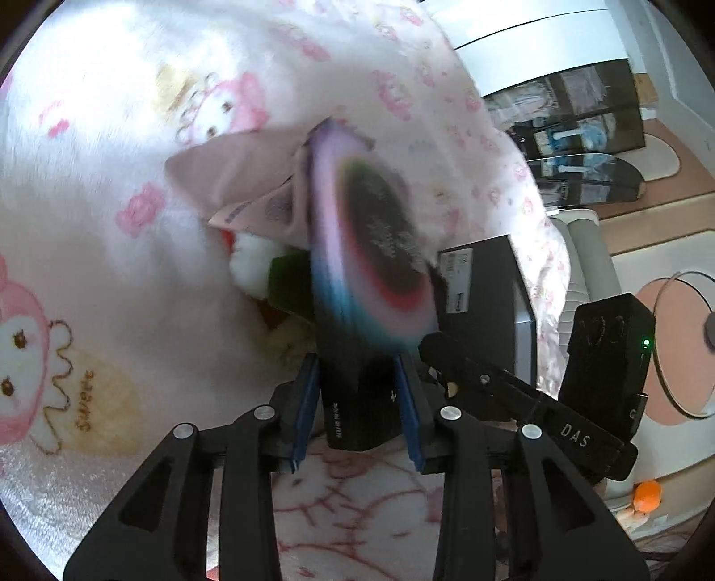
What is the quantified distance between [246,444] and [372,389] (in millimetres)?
64

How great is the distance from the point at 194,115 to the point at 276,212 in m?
0.086

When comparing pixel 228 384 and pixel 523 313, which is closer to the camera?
pixel 228 384

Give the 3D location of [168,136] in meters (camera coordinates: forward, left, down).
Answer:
(0.109, 0.105, -0.087)

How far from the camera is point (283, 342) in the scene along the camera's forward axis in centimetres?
16.7

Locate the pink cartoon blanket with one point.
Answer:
[112,224]

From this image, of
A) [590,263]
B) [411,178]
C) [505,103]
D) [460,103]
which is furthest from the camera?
[505,103]

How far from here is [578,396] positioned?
0.140m

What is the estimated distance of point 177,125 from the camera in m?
0.112

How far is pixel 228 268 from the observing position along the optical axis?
0.140 m

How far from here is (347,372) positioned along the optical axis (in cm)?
10.9

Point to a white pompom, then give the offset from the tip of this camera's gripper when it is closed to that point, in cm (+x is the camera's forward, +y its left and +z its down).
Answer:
[250, 268], offset (1.5, 5.8, -4.7)

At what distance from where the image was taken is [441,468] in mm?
66

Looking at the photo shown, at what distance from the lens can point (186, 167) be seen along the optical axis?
11.9 centimetres

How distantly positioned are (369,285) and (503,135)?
0.969 m

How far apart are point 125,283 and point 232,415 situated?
0.086 meters

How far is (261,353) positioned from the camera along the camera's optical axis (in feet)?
0.498

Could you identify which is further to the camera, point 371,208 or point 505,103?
point 505,103

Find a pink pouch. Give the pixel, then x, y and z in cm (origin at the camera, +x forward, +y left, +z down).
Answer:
(241,179), at (14.7, 7.0, -6.8)

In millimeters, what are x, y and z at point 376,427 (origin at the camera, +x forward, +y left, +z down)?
(112, -9, 61)

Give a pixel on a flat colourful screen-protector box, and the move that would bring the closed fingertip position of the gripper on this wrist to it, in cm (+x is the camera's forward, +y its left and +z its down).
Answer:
(371, 264), offset (0.0, -0.8, -4.8)
